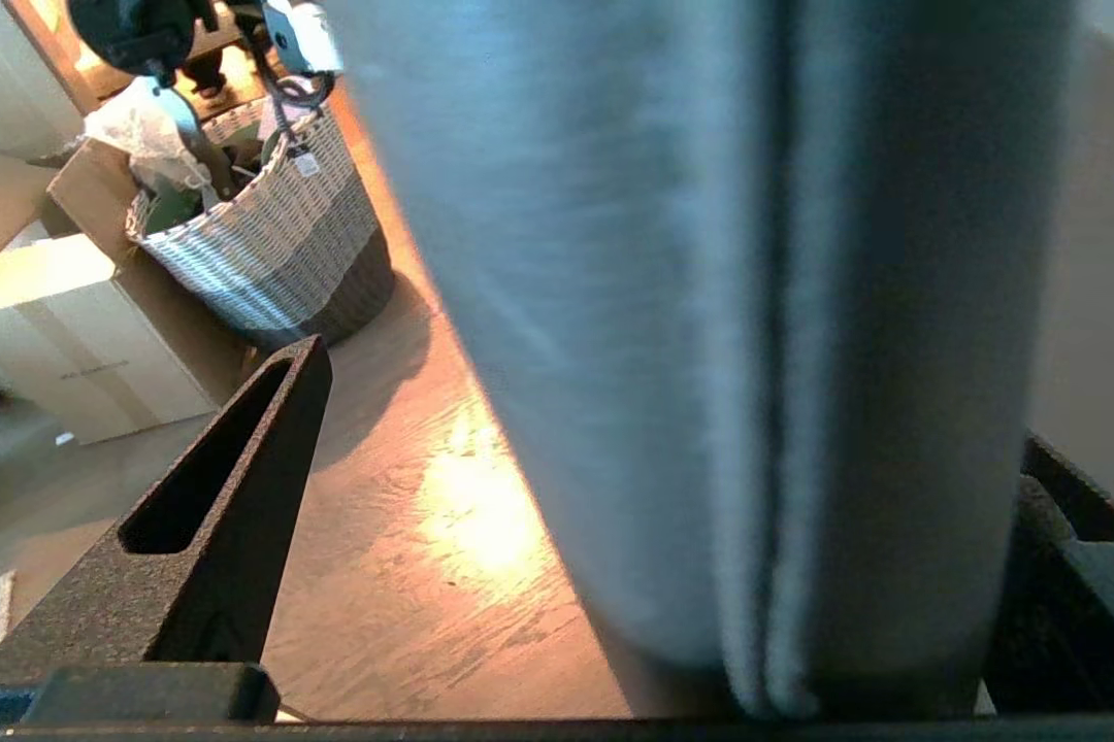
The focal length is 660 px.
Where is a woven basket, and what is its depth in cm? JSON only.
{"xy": [282, 259], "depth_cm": 108.5}
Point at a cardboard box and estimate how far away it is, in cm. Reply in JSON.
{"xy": [103, 343], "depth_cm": 106.5}
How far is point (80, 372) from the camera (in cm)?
110.0
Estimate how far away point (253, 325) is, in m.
1.155
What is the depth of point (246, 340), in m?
1.262
